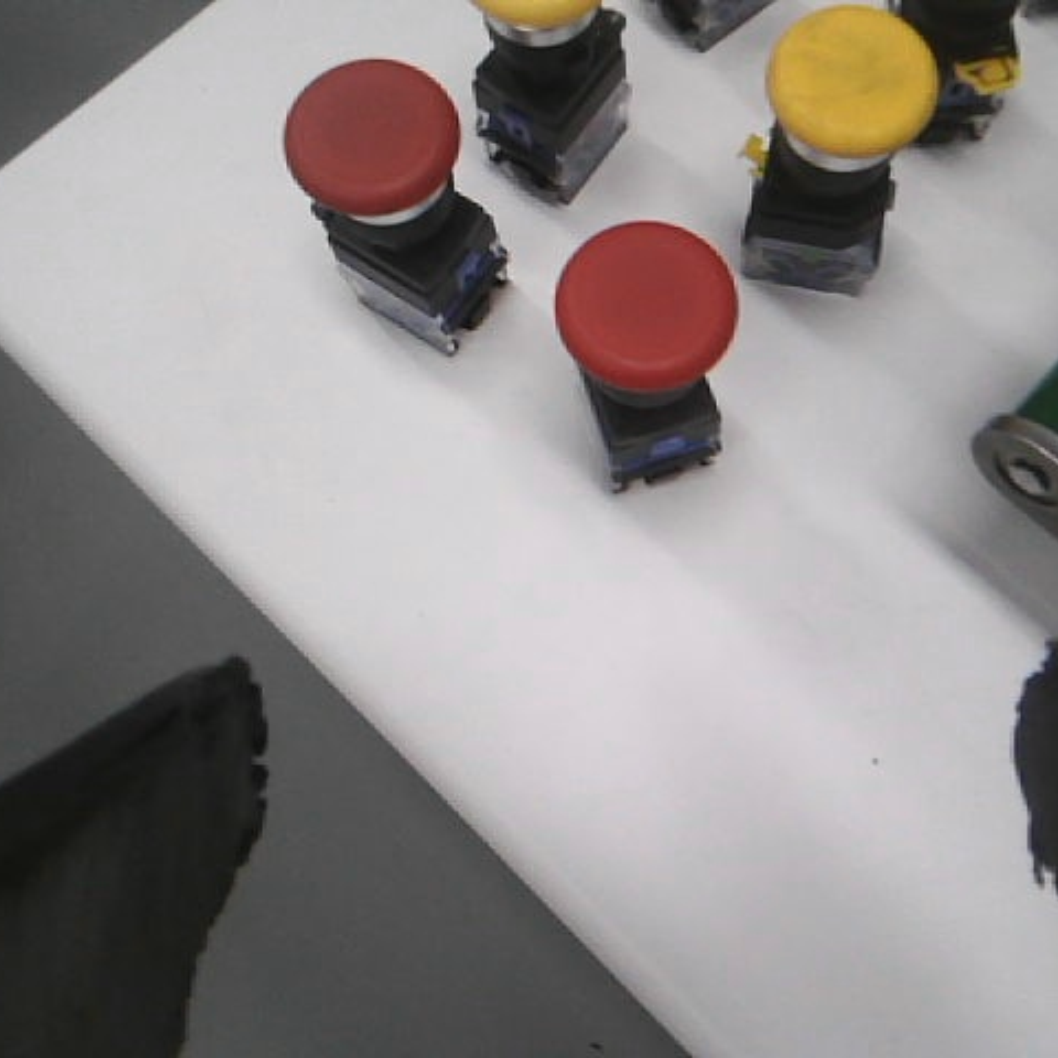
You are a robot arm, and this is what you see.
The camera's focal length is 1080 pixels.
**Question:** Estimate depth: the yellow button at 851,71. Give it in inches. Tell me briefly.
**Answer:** The camera is separated from the yellow button at 851,71 by 9.4 inches.

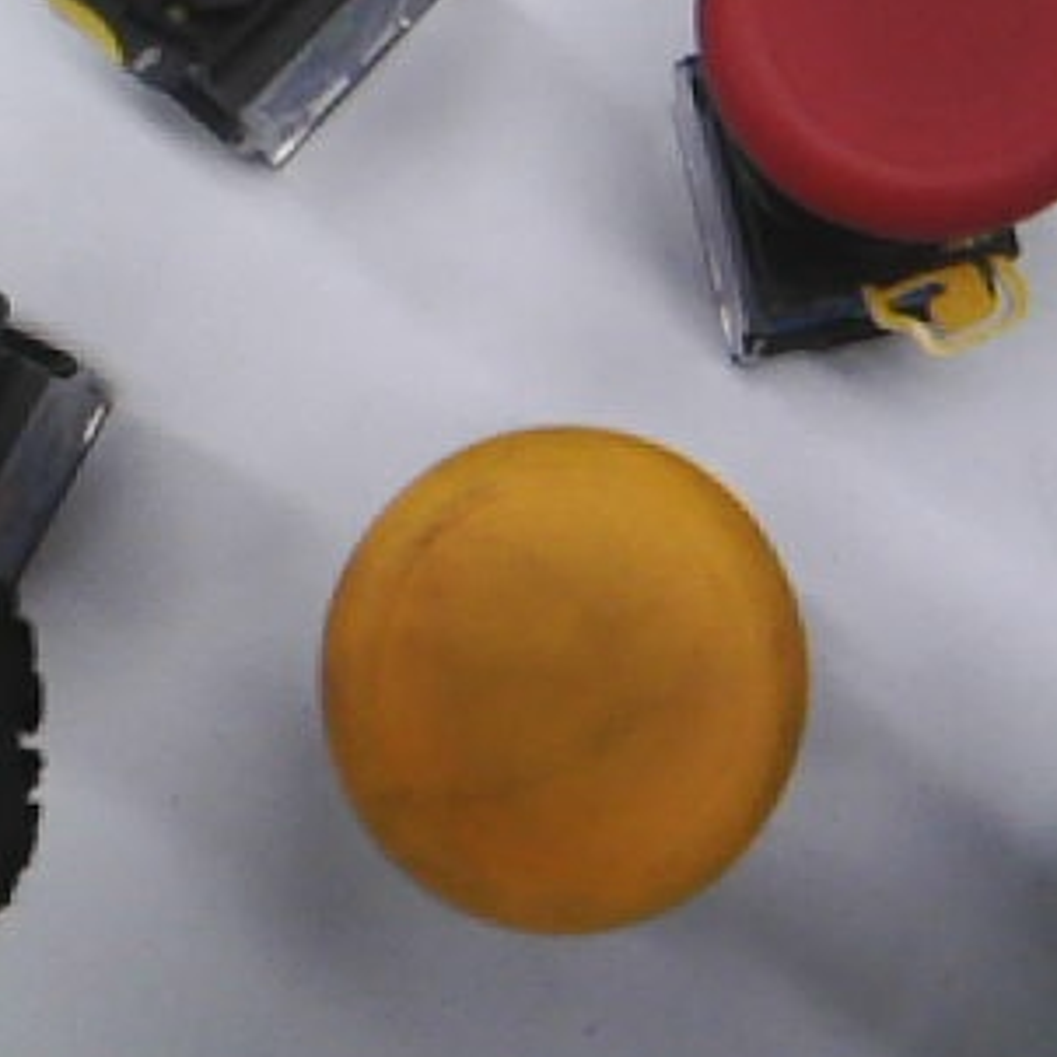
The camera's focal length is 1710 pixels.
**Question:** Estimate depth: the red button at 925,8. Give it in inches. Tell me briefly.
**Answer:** The camera is separated from the red button at 925,8 by 5.6 inches.

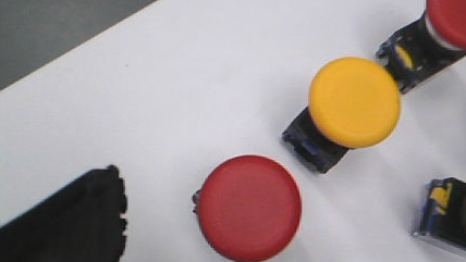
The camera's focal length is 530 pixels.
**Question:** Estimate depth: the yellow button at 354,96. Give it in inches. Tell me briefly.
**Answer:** The camera is separated from the yellow button at 354,96 by 8.4 inches.

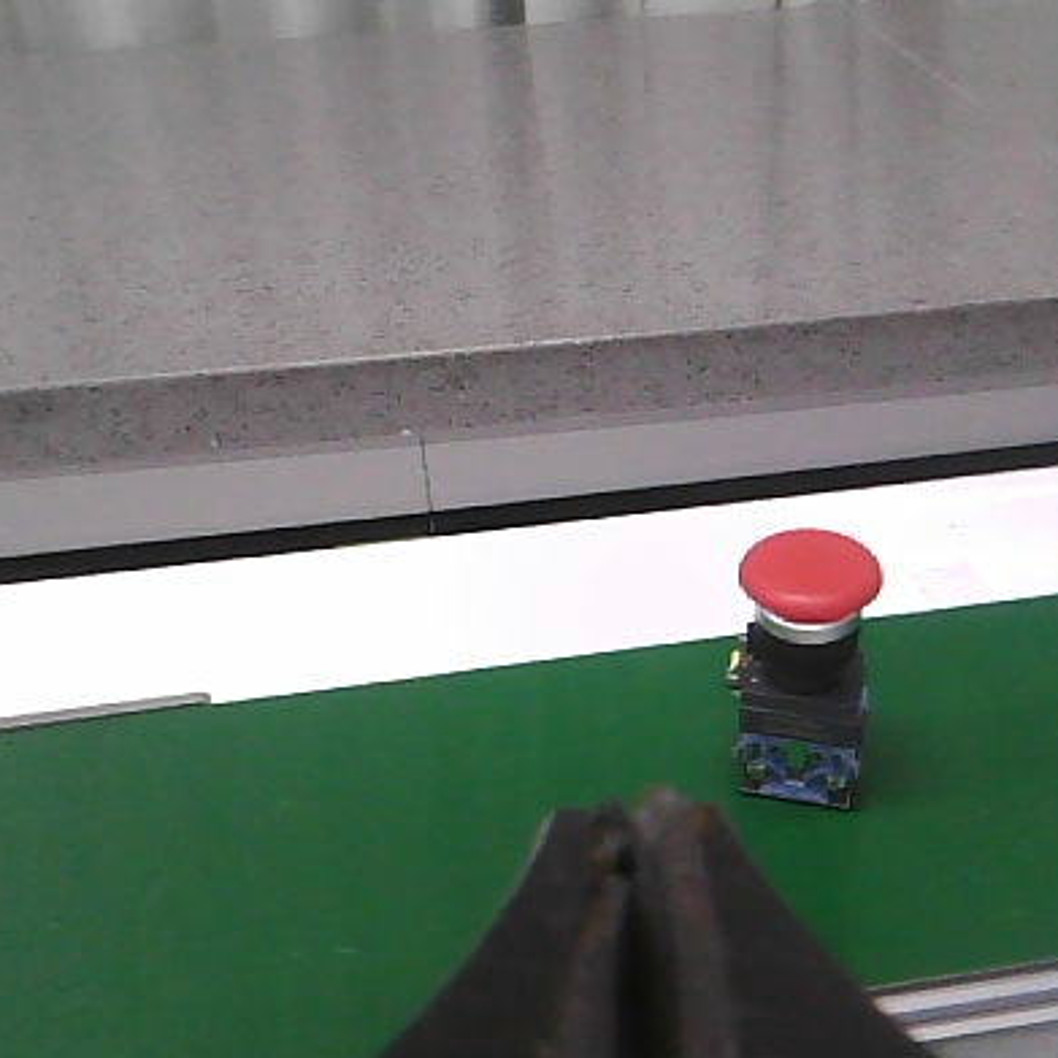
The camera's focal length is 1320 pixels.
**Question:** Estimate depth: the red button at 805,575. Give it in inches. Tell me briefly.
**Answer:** The camera is separated from the red button at 805,575 by 13.9 inches.

